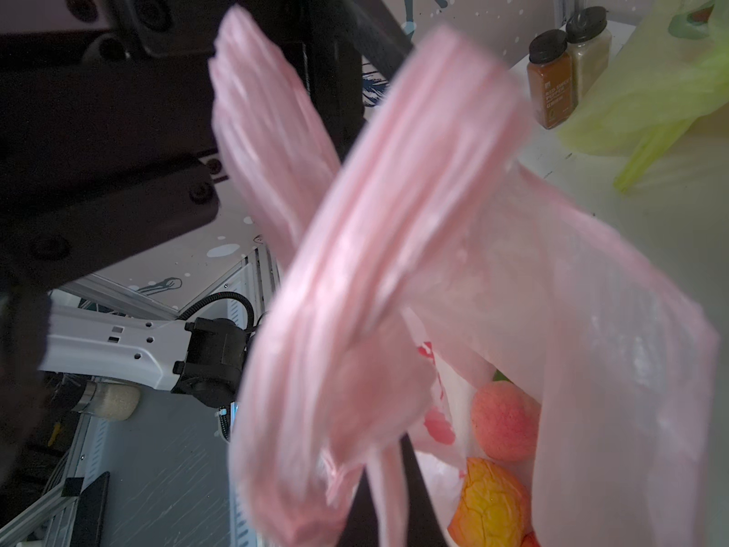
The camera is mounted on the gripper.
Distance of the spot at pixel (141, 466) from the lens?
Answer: The camera is 567mm from the spot at pixel (141, 466).
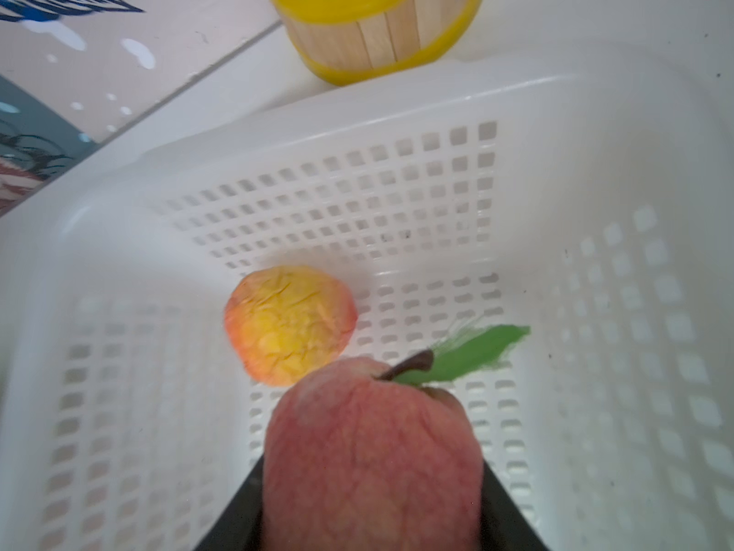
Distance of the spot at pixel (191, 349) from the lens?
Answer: The camera is 201mm from the spot at pixel (191, 349).
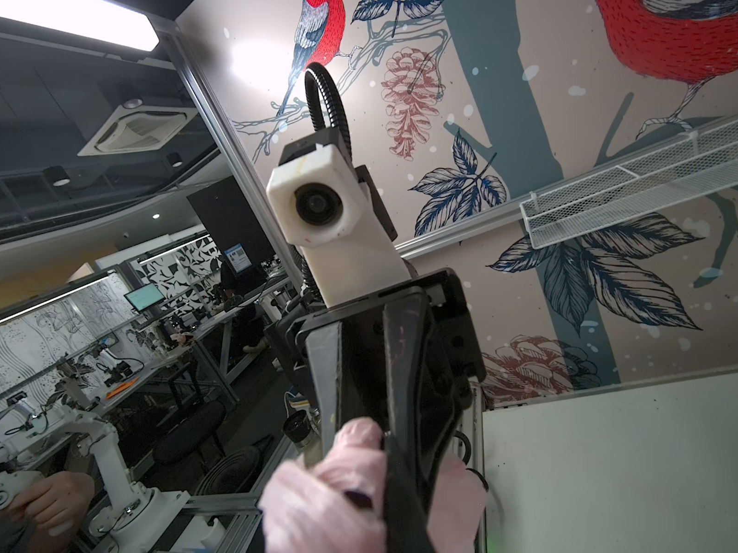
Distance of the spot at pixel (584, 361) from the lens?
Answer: The camera is 637mm from the spot at pixel (584, 361).
